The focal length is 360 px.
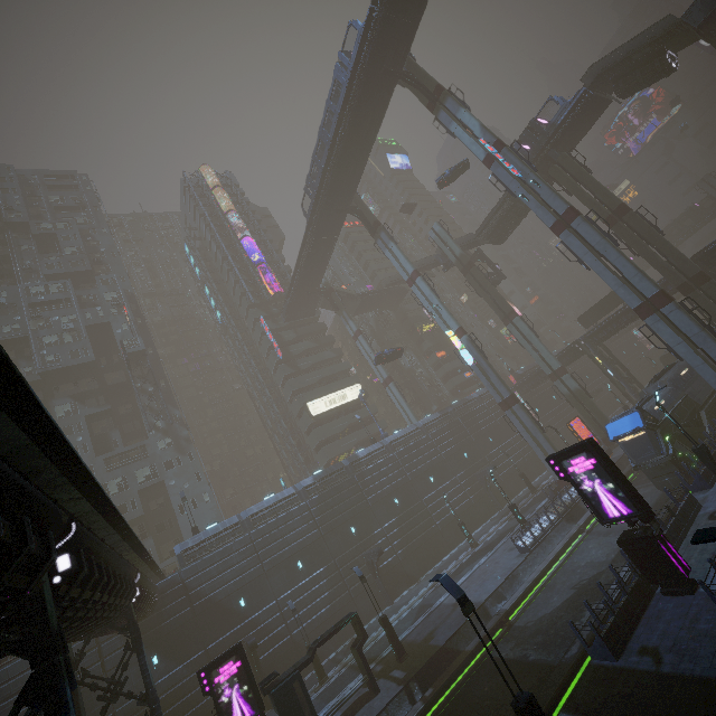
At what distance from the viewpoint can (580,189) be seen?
36.2m

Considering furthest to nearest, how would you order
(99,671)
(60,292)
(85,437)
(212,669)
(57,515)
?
(60,292), (85,437), (99,671), (212,669), (57,515)

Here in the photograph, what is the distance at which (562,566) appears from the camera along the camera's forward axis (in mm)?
23438

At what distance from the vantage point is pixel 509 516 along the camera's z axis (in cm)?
3819

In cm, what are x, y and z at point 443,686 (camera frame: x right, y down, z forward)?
(420, 1611, 1756)

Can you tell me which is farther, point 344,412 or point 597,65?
point 344,412

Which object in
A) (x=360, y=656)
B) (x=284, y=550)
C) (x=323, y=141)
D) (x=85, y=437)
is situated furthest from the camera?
(x=85, y=437)

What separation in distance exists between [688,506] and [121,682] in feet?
91.7

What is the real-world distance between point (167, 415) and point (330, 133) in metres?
41.0

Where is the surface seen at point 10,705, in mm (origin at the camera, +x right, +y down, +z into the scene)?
(-22257, 22257, 22938)

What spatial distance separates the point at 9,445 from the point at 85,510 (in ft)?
16.2

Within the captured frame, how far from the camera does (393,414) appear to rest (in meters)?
75.4

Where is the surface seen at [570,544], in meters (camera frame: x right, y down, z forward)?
(14.79, 12.99, 24.97)

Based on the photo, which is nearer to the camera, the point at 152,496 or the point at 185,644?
the point at 185,644

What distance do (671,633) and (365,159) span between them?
45.7 m

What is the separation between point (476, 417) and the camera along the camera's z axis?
166ft

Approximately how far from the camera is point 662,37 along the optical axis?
30094mm

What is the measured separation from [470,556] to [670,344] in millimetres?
23875

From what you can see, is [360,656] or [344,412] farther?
[344,412]

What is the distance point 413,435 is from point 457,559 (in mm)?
14905

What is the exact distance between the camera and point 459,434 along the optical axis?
1885 inches

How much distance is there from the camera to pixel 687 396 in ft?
86.3

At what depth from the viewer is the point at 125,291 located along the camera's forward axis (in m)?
58.4
